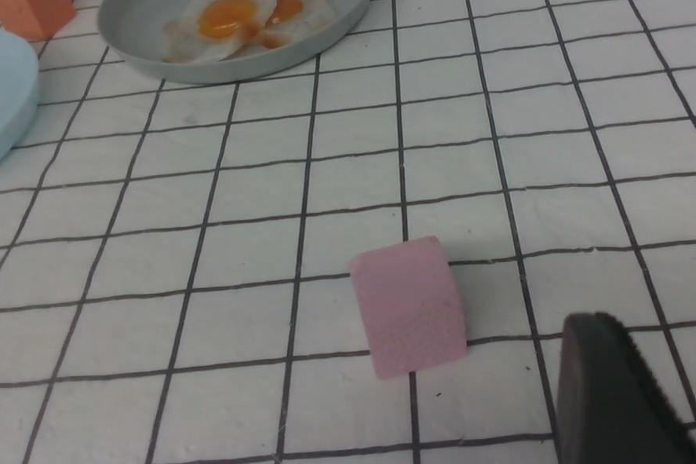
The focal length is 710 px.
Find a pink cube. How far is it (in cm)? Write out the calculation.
Pixel: (402, 276)
Edge pixels: (394, 244), (425, 367)
Size in the image = sqrt((425 - 394)**2 + (367 - 244)**2) = 127 px
Actual size ~ 4.7 cm
Distance from the camera = focal length * actual size / size in the image = 710 * 4.7 / 127 = 26.3 cm
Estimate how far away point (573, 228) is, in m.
0.31
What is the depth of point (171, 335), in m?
0.30
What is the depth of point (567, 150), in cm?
34.6
